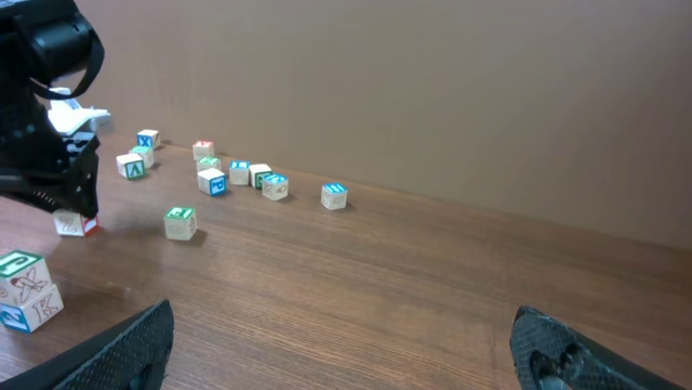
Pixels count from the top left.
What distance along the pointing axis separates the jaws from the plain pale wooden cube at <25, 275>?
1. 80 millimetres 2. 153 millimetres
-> 2.
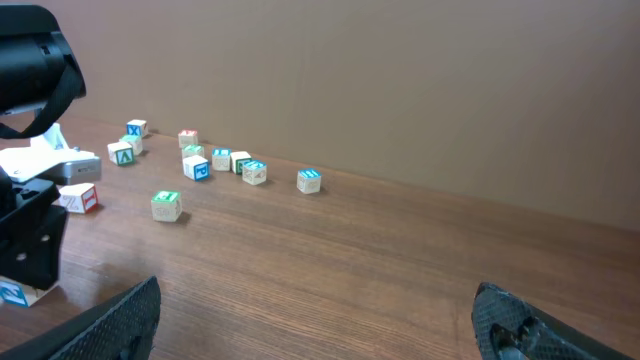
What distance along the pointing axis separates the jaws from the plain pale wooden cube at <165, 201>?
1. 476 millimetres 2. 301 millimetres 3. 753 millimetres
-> 2.
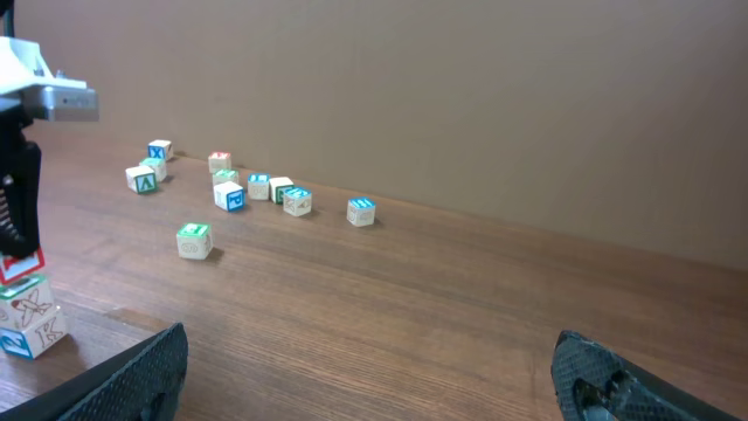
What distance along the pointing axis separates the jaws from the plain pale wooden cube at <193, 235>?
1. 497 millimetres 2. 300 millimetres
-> 2.
